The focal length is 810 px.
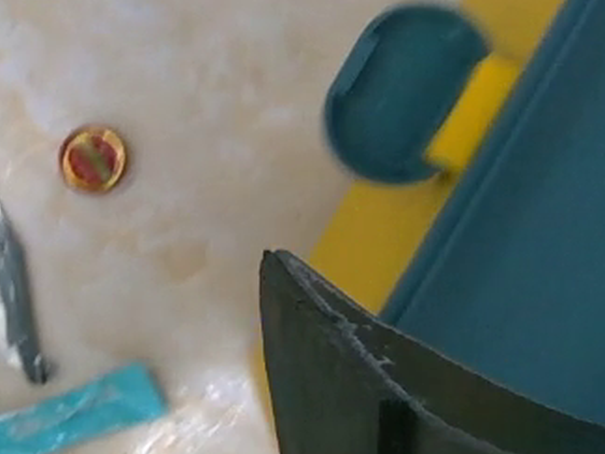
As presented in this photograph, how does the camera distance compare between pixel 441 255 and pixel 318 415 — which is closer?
pixel 318 415

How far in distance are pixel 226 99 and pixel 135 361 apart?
0.106m

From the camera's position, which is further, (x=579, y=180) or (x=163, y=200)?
(x=163, y=200)

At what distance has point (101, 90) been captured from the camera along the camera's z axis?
30.1 centimetres

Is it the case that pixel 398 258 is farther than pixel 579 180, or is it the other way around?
pixel 579 180

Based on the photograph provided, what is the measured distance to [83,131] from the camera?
0.296 m

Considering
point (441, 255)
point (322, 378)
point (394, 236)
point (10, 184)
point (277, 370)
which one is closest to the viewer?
point (322, 378)

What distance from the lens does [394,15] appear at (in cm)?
21.0

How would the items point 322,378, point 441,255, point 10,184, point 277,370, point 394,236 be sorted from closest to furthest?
1. point 322,378
2. point 277,370
3. point 441,255
4. point 394,236
5. point 10,184

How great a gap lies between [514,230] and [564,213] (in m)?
0.014

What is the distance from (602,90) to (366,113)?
0.061 meters

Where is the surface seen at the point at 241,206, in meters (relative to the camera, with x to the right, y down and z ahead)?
(-0.024, -0.008, 0.313)

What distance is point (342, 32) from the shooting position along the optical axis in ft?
1.035

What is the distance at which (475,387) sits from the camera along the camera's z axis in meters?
0.095

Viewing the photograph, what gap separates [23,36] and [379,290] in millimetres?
178

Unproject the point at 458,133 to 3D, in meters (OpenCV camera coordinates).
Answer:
(0.034, -0.022, 0.195)

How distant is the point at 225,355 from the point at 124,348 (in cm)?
3.9

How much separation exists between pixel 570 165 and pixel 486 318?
44 millimetres

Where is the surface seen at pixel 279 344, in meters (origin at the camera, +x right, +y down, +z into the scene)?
(-0.004, 0.019, 0.135)

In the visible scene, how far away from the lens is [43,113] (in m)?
0.298

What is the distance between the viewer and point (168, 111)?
0.306 metres

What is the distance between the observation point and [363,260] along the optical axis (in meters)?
0.232

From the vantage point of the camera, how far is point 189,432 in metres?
0.315
